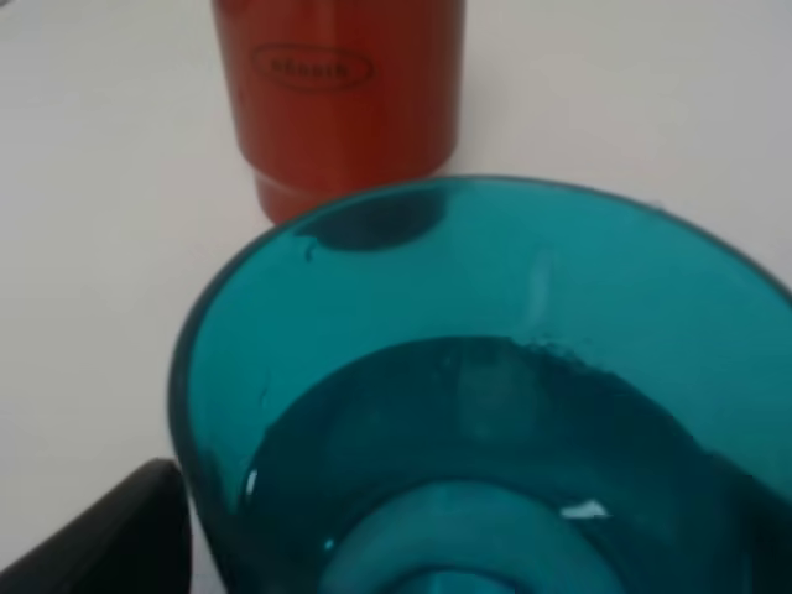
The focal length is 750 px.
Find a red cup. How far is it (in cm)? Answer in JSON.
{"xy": [344, 86], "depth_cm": 21.6}
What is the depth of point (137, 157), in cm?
30.8
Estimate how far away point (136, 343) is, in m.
0.224
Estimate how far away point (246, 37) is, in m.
0.216
